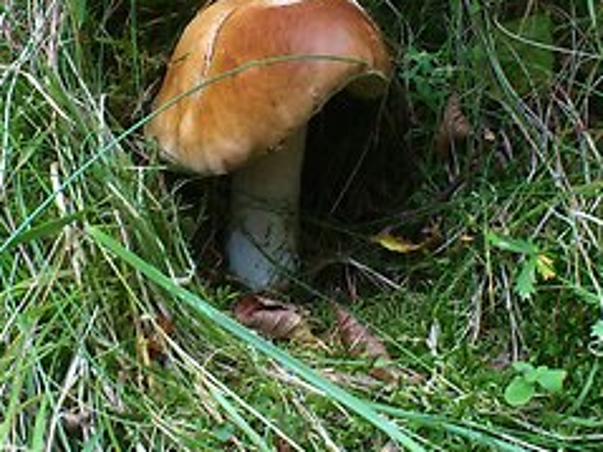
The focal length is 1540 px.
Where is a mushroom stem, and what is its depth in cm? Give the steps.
Position in the image: (266, 215)
Endpoints: (253, 289), (288, 135)
Span in pixels = sqrt((288 - 253)^2 + (289 - 135)^2) = 158 px
Real span ≈ 8.6 cm
Distance from the camera = focal length * real span / span in pixels = 1540 * 8.6 / 158 = 83.8 cm
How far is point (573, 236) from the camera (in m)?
0.703
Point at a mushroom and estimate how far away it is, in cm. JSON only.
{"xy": [263, 104], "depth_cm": 72.6}
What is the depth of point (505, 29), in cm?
77.1
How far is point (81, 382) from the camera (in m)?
0.641
